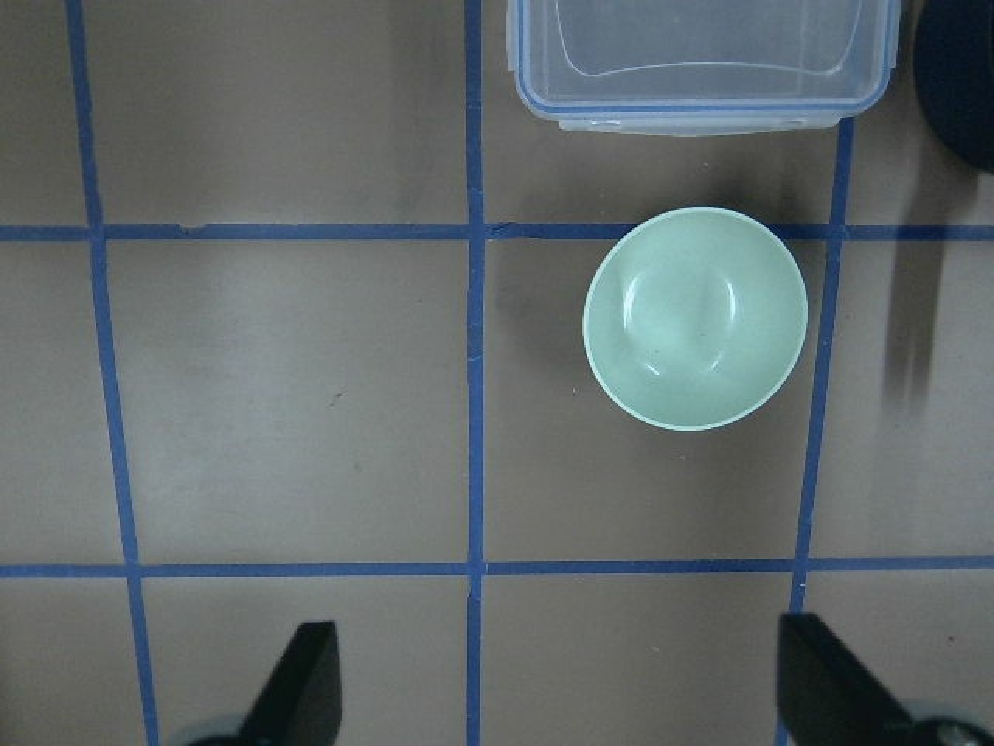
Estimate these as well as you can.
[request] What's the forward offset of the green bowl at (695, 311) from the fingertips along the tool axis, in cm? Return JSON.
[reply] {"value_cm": 32.9}
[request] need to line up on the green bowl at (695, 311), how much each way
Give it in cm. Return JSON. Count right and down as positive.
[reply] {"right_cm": 11.6, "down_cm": -6.3}
